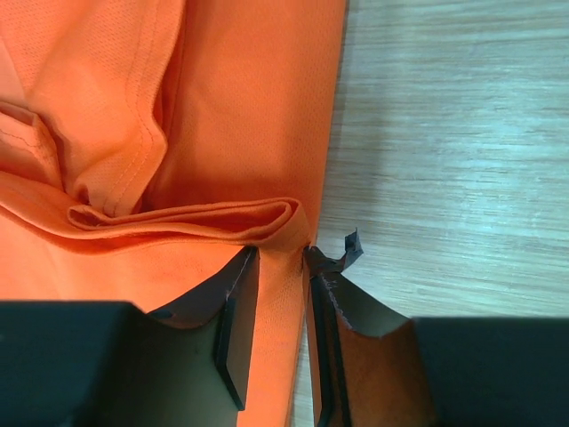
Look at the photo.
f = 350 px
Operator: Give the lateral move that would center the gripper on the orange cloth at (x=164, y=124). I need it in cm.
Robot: Probably 4.9 centimeters to the left.
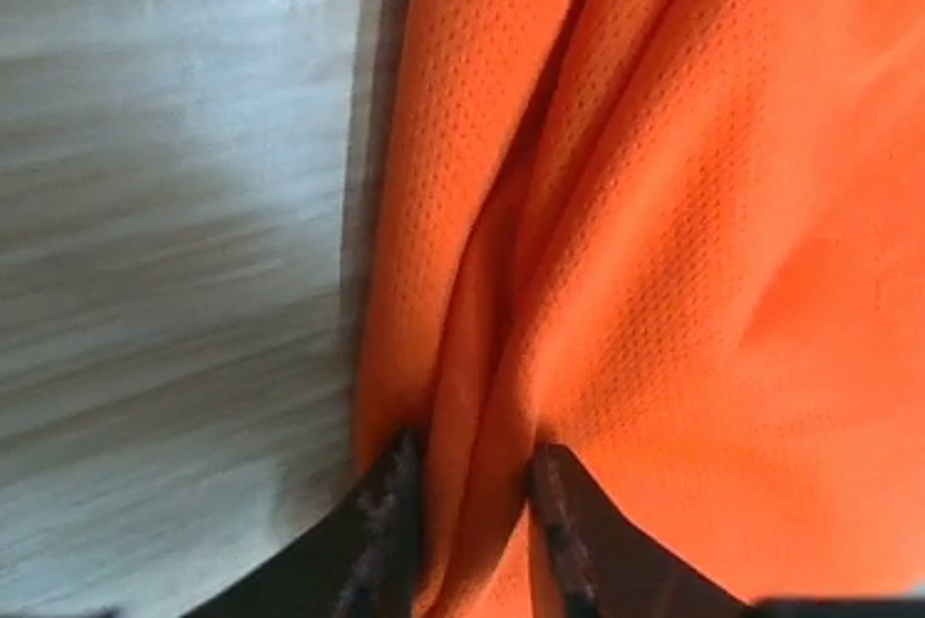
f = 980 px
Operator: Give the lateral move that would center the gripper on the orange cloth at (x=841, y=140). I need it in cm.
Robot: Probably 5.9 centimeters to the right.
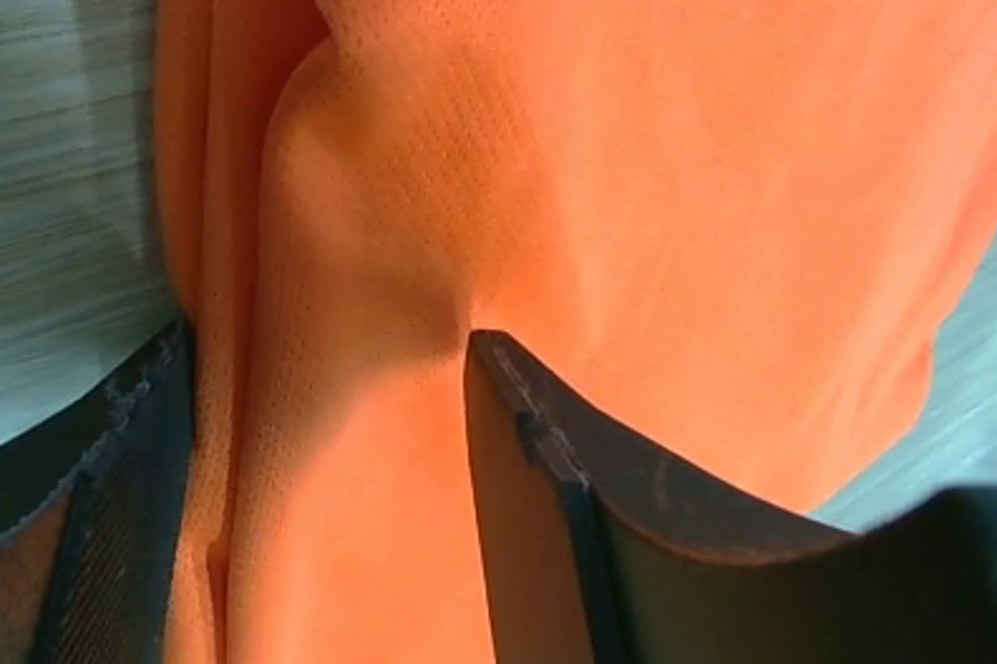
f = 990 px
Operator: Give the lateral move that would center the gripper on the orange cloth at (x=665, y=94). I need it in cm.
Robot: Probably 5.1 centimeters to the right.
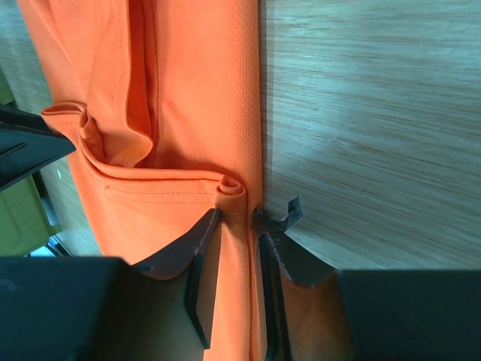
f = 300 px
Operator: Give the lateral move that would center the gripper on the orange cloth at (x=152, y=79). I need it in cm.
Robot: Probably 4.6 centimeters to the left.
